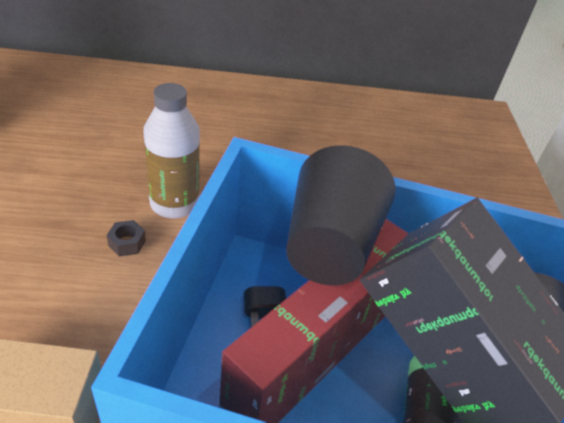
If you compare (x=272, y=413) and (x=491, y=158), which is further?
(x=491, y=158)

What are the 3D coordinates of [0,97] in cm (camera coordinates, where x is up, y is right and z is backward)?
(14.7, -36.4, -70.8)

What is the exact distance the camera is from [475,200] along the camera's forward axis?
36.8 cm

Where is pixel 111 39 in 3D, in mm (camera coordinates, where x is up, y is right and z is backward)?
(267, -264, -850)

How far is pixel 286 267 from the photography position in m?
0.552

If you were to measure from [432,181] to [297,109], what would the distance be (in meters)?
0.211

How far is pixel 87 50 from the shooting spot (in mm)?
864

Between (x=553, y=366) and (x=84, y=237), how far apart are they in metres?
0.433

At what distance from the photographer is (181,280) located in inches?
16.19

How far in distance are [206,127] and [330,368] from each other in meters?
0.369

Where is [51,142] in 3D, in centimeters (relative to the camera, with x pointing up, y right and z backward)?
(8.3, -27.5, -65.6)

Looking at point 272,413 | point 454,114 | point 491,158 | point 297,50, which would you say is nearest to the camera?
point 272,413

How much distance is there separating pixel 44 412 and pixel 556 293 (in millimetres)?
403

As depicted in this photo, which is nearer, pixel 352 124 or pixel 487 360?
pixel 487 360

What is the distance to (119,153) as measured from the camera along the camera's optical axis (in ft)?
2.146

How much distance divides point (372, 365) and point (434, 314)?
14.9 cm

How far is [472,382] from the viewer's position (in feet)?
1.171

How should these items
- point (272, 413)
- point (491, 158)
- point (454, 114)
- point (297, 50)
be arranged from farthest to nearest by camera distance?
point (297, 50)
point (454, 114)
point (491, 158)
point (272, 413)

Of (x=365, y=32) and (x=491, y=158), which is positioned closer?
(x=491, y=158)

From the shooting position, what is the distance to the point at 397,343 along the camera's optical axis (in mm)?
502

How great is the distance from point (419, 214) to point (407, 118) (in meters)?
0.315

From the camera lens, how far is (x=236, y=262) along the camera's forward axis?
55.0cm

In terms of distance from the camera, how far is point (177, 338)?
0.447 m
